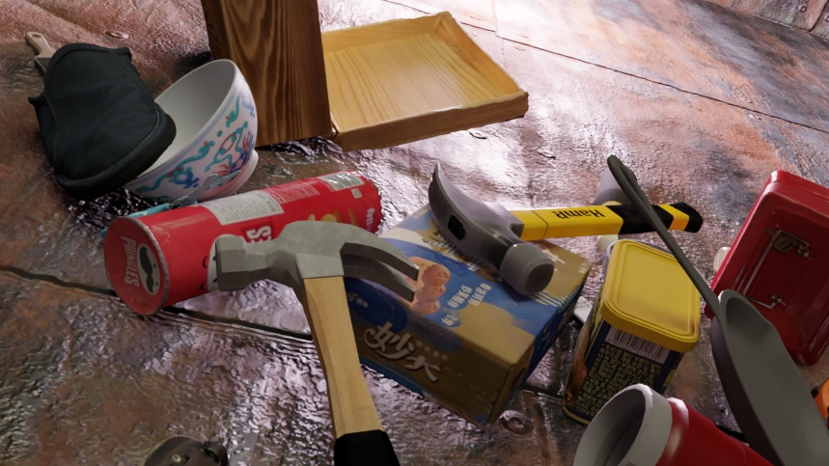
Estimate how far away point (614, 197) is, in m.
0.977
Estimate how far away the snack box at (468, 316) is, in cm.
72.7
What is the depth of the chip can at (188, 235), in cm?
71.5
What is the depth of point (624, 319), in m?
0.678
